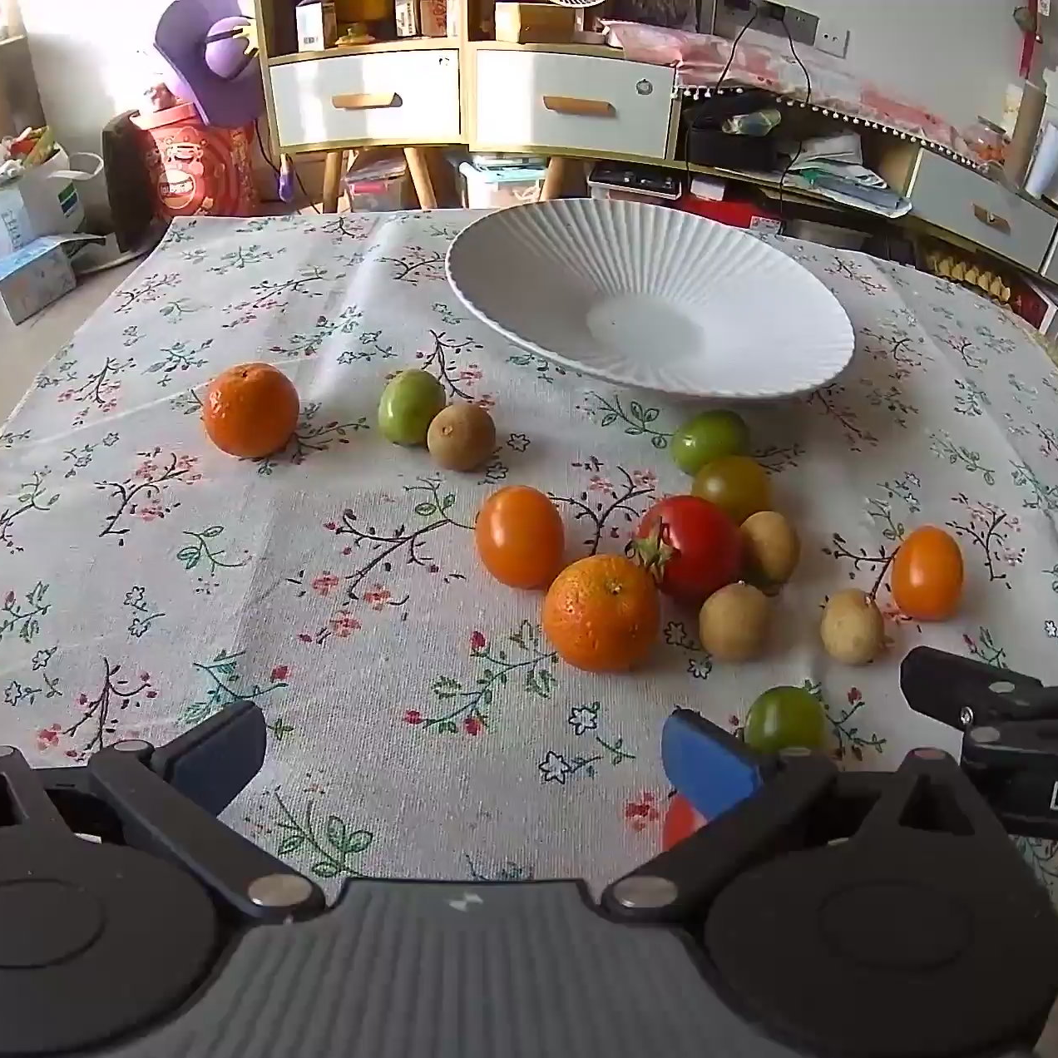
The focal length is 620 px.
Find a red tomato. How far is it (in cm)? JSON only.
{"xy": [688, 541], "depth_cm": 19.0}
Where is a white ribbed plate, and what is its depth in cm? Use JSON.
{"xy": [632, 294], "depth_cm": 31.8}
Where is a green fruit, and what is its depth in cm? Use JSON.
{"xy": [410, 402], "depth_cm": 24.3}
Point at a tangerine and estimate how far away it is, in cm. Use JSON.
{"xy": [249, 410], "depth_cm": 23.5}
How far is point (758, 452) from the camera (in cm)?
24.8
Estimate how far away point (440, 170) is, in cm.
107.3
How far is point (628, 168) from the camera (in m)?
0.993
